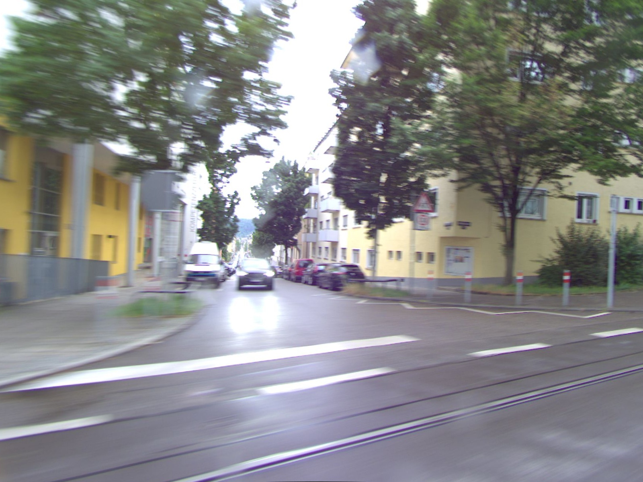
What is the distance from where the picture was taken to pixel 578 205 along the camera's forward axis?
18.6 metres

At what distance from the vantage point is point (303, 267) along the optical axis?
3111 centimetres

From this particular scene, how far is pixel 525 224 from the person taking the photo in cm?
1776

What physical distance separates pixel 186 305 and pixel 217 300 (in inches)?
103

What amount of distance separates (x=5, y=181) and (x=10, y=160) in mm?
810

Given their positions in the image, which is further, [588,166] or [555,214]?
[555,214]

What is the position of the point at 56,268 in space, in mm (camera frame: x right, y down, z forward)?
(-8273, 836, 12268)

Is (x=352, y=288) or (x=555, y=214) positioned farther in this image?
(x=555, y=214)

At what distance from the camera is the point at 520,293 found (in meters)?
13.2

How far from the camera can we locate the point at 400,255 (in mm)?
22308

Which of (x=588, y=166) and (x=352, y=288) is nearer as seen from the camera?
(x=588, y=166)

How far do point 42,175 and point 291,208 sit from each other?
2981cm

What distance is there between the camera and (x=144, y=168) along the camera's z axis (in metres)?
10.9

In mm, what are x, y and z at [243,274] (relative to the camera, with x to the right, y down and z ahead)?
(-4083, 1661, 20579)

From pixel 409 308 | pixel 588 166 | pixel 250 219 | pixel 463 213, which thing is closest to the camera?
pixel 409 308

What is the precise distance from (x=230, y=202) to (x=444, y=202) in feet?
73.9

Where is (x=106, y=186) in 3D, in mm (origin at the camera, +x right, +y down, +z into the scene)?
(-12744, -3107, 23407)

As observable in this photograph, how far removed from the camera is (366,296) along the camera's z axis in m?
13.5

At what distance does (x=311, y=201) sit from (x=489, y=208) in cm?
3686

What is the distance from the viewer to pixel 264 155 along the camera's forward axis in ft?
43.2

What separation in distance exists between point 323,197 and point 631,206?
2495 centimetres

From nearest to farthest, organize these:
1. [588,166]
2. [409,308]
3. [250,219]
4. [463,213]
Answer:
[409,308] < [588,166] < [463,213] < [250,219]

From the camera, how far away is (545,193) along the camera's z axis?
17895mm
